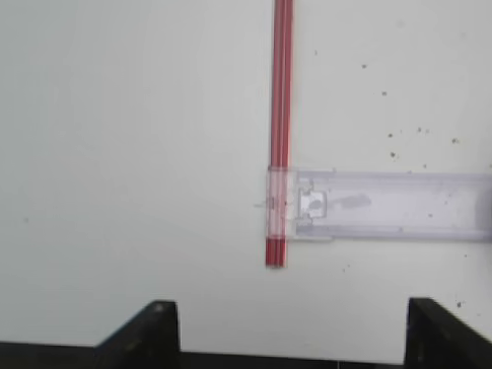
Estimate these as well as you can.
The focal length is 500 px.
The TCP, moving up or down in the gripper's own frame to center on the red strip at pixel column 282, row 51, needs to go 5.7 centimetres up.
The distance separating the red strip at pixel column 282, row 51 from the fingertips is 19.5 centimetres.
